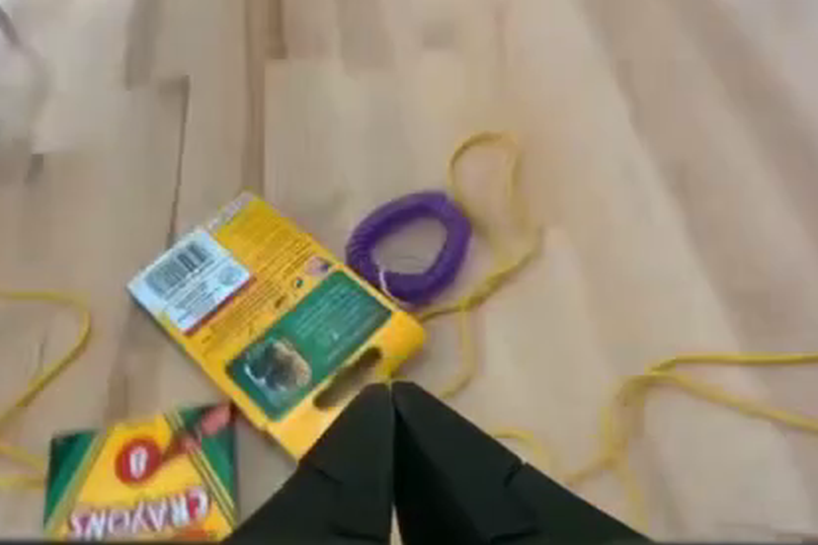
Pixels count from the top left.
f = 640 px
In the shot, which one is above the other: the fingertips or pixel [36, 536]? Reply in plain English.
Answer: In the shot, the fingertips are above pixel [36, 536].
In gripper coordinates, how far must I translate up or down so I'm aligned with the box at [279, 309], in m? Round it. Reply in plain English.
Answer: Go 0.04 m down.
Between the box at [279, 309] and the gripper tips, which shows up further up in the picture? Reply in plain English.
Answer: In the picture, the box at [279, 309] appears further up.
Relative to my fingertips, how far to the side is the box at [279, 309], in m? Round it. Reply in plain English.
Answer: About 0.03 m left.
